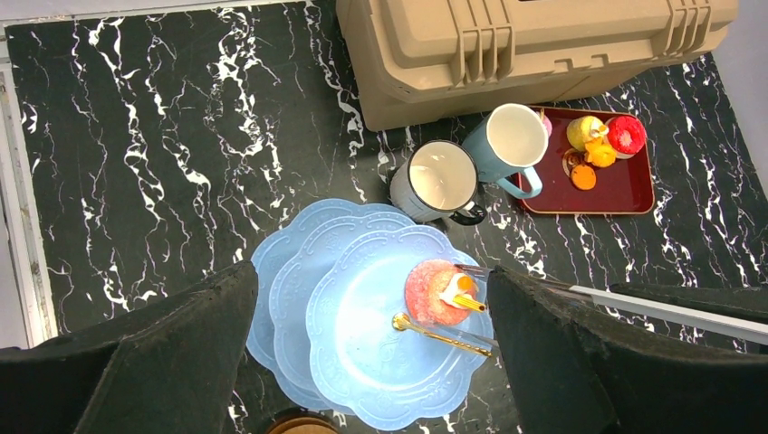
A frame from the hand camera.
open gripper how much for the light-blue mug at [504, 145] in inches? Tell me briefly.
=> 3.5 in
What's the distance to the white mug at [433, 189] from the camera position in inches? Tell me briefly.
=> Roughly 18.1 in from the viewpoint.
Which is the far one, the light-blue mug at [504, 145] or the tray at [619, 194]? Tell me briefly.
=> I think the tray.
